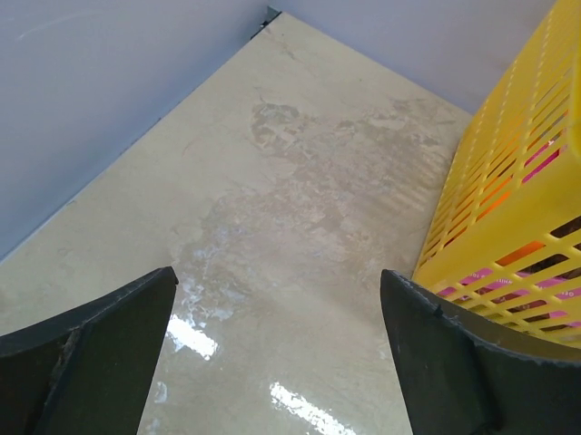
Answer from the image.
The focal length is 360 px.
How far in front of the end effector tip, along its axis, is the yellow basket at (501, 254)?
(1) 105 millimeters
(2) 74 millimeters
(3) 53 millimeters
(3)
Left or right of the gripper: the yellow basket?
(1) right
(2) left
(1)
